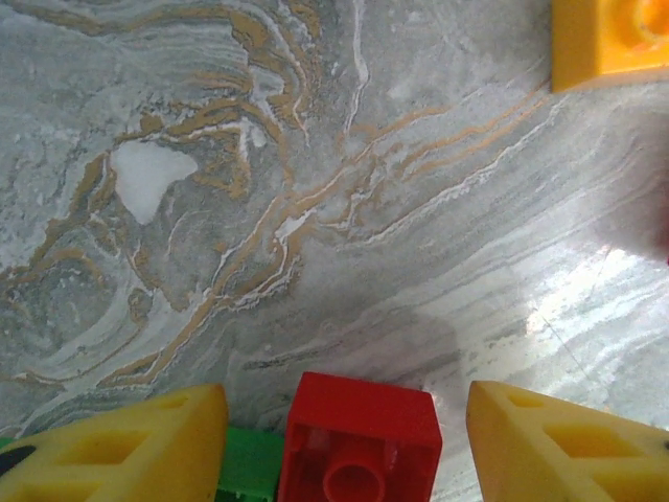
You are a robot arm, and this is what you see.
**Sweeping the green lego at pixel (x=254, y=454) farther from the orange lego at pixel (x=609, y=42): fingers go on which side of the green lego at pixel (x=254, y=454), right or left, in the camera view?
[1] right
[2] left**
[1]

**If you traced a finger across the picture starting from its left side, would it hit the orange lego at pixel (x=609, y=42) after the green lego at pixel (x=254, y=454)?
[1] no
[2] yes**
[2]

**In 'the green lego at pixel (x=254, y=454) is ___ the camera than the orange lego at pixel (x=609, y=42)', which phrase, closer to or farther from, would make the sentence right?
[1] farther from
[2] closer to**
[1]

**Suppose the orange lego at pixel (x=609, y=42) and the green lego at pixel (x=254, y=454) traded spots. Would the orange lego at pixel (x=609, y=42) then be nearer the camera than the green lego at pixel (x=254, y=454)?
[1] no
[2] yes**
[1]

